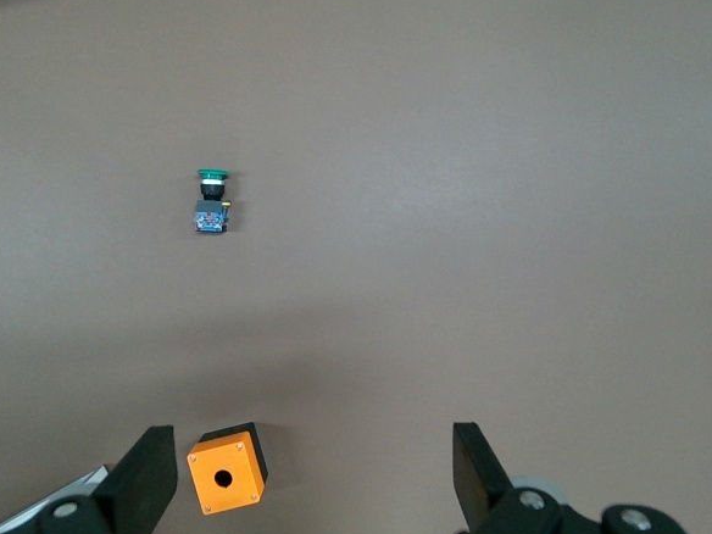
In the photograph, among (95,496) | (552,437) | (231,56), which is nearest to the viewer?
(95,496)

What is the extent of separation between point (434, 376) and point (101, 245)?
1.546 feet

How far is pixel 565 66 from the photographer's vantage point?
0.593m

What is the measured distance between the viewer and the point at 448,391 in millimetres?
627

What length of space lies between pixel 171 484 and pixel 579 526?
0.115 meters

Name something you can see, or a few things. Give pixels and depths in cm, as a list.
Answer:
- orange box (227, 472): 58.6 cm

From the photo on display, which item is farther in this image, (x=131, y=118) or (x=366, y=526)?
(x=366, y=526)

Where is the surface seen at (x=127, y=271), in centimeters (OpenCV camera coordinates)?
(-30.2, 0.5, 61.4)

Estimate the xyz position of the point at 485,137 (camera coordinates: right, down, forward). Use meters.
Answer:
(0.165, -0.166, 0.601)

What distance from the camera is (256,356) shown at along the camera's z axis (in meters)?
0.623

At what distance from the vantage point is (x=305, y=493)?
639 mm

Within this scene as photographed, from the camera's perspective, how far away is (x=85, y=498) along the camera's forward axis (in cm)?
10.9

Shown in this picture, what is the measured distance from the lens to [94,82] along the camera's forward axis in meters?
0.594

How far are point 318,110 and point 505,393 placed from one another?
441 millimetres

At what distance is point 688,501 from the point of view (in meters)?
0.639

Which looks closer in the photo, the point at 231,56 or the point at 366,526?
the point at 231,56

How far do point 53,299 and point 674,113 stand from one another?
842 mm

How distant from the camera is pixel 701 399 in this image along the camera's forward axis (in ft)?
2.059
